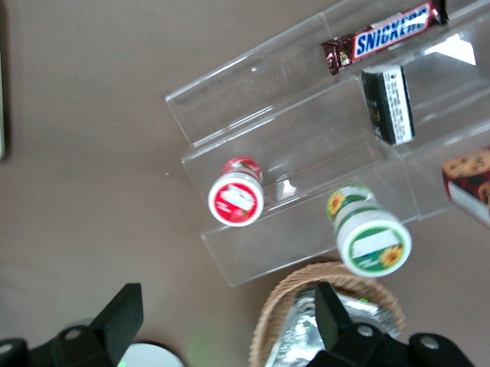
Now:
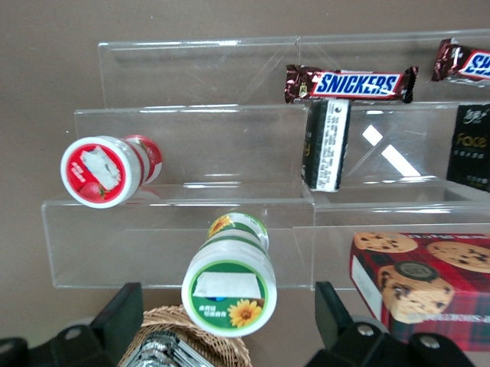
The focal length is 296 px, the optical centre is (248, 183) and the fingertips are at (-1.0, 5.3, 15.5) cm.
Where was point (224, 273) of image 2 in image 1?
[369, 237]
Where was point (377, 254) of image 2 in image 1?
[471, 178]
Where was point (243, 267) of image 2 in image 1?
[380, 229]
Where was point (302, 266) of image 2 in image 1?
[407, 205]
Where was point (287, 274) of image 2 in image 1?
[397, 215]
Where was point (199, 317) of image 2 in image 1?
[361, 270]
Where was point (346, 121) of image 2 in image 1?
[403, 81]
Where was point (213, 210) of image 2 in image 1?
[324, 192]
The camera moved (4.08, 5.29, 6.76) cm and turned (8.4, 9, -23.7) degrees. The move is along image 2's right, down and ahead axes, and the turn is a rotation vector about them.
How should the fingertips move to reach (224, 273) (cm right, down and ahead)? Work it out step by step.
Same point in image 1: (369, 237)
Lens distortion: small
Without the rotation = (369, 237) rotated by (-8.4, -9, 23.7) degrees = (283, 315)
Parallax in x = 283 - 224 = 59 px
Pixels from centre = 283 - 248 = 35 px
Depth = (focal length · move right - pixels from centre · move ahead) / parallax = (296 · 4.08 - 35 · 6.76) / 59 = (1207.68 - 236.6) / 59 = 971.08 / 59 = 16.5 cm
Right of the camera = (x - centre x) · depth / focal length = (224 - 248) · 16.5 / 296 = -1.3 cm
Down from the camera = (y - centre y) · depth / focal length = (273 - 183) · 16.5 / 296 = 5.0 cm
From the fingertips = (right, down, depth) - fingertips = (-1.3, 5.0, 16.5) - (-1.0, 5.3, 15.5) = (-0.3, -0.3, 1.0) cm
Is that point where the fingertips would close? maybe
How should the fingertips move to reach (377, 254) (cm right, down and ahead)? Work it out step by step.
Same point in image 1: (471, 178)
Lens distortion: small
Without the rotation = (471, 178) rotated by (-8.4, -9, 23.7) degrees = (388, 294)
Parallax in y = 294 - 254 = 40 px
Pixels from centre = 294 - 183 = 111 px
Depth = (focal length · move down - pixels from centre · move ahead) / parallax = (296 · 5.29 - 111 · 6.76) / 40 = (1565.84 - 750.36) / 40 = 815.48 / 40 = 20.4 cm
Right of the camera = (x - centre x) · depth / focal length = (377 - 248) · 20.4 / 296 = 8.9 cm
Down from the camera = (y - centre y) · depth / focal length = (254 - 183) · 20.4 / 296 = 4.9 cm
From the fingertips = (right, down, depth) - fingertips = (8.9, 4.9, 20.4) - (-1.0, 5.3, 15.5) = (9.9, -0.4, 4.9) cm
Is that point where the fingertips would close? no
